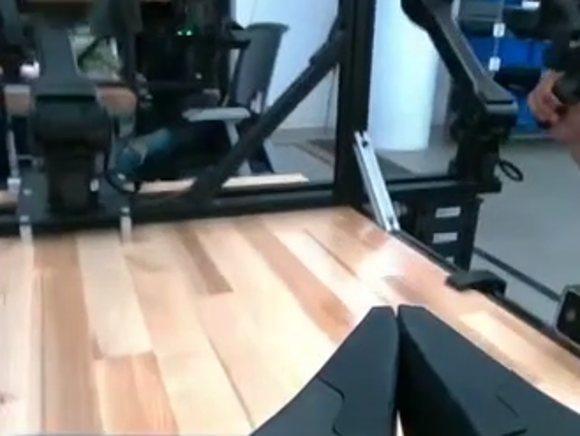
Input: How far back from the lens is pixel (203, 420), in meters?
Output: 0.379 m
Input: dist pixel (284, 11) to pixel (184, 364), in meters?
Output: 3.875 m
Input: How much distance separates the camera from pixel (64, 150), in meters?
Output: 0.685 m
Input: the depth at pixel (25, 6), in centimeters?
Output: 46.1 cm
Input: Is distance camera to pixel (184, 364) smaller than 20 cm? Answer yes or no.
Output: no
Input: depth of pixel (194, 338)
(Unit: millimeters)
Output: 479 mm
